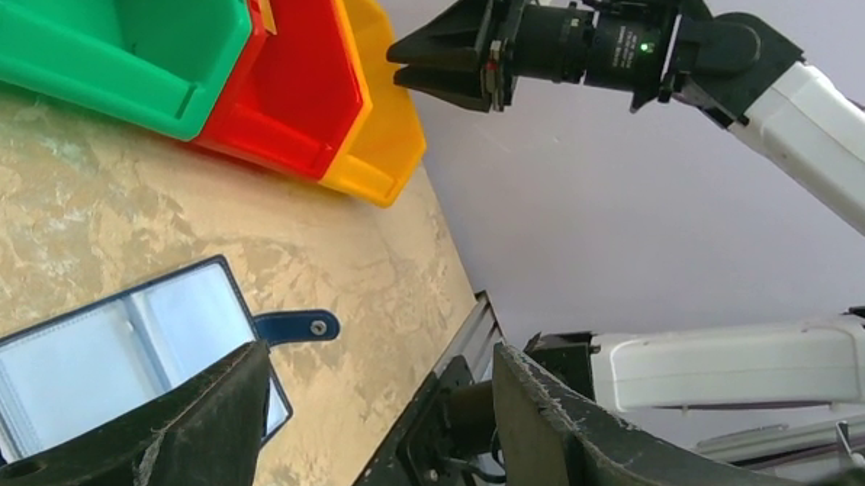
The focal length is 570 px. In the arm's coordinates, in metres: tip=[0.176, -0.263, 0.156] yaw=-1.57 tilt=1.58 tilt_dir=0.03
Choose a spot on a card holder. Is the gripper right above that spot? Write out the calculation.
Card holder: at (21, 395)
Where the gripper would land: (35, 473)
Error right in the image ≈ -0.021 m
Error up in the image ≈ 0.019 m
Image right, in the arm's axes = (cos(yaw), sin(yaw)) = (cos(-1.57), sin(-1.57)) = (0.001, -1.000)
Image up, in the arm's axes = (-sin(yaw), cos(yaw)) = (1.000, 0.001)
Move = error right · image right + error up · image up = -0.021 · (0.001, -1.000) + 0.019 · (1.000, 0.001) = (0.019, 0.021) m
Target = tip + move = (0.176, -0.263) + (0.019, 0.021) = (0.195, -0.242) m
Distance to move = √(0.019² + 0.021²) = 0.028 m
Lined up (within 0.02 m)? 0.028 ≥ 0.02, so no
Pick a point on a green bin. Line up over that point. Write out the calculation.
Green bin: at (141, 44)
Where the gripper would land: (35, 473)
Error right in the image ≈ -0.056 m (measured in the arm's xy plane; from this camera angle, the point appears right of the landing spot)
Error up in the image ≈ 0.210 m
Image right, in the arm's axes = (cos(yaw), sin(yaw)) = (cos(-1.57), sin(-1.57)) = (0.001, -1.000)
Image up, in the arm's axes = (-sin(yaw), cos(yaw)) = (1.000, 0.001)
Move = error right · image right + error up · image up = -0.056 · (0.001, -1.000) + 0.210 · (1.000, 0.001) = (0.210, 0.056) m
Target = tip + move = (0.176, -0.263) + (0.210, 0.056) = (0.386, -0.207) m
Distance to move = √(0.210² + 0.056²) = 0.217 m
Already lined up (within 0.02 m)? 0.217 ≥ 0.02, so no
